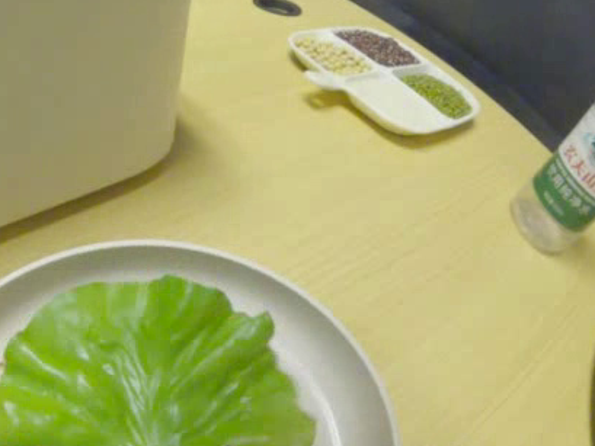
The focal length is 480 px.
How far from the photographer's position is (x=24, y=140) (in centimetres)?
17.7

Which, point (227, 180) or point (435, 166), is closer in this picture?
point (227, 180)

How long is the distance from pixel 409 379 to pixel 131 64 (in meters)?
0.227

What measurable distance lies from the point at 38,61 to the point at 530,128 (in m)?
0.608

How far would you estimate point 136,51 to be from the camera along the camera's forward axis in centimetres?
18.0

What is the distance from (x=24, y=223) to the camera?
227 mm

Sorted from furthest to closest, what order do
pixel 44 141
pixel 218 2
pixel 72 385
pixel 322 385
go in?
1. pixel 218 2
2. pixel 322 385
3. pixel 44 141
4. pixel 72 385

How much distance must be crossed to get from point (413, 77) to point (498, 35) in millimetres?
240

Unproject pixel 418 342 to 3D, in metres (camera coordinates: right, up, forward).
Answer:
(0.073, -0.075, 0.263)

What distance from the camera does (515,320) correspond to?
29.9 cm

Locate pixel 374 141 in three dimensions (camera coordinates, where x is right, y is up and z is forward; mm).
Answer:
(62, 72, 366)

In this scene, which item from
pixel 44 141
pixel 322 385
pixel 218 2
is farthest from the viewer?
pixel 218 2

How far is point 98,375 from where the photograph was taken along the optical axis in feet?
0.451

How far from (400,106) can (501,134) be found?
5.43 inches

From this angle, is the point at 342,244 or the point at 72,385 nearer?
the point at 72,385

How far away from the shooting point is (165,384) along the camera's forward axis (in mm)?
140

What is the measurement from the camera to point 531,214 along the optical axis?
1.120ft

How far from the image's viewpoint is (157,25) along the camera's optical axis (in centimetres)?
17.7

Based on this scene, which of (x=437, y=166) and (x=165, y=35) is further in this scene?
(x=437, y=166)

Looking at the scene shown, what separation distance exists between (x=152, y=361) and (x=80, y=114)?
125mm

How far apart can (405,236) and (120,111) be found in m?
0.197

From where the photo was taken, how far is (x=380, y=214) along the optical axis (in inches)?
12.44

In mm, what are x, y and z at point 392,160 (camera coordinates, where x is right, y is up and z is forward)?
(74, 55, 357)
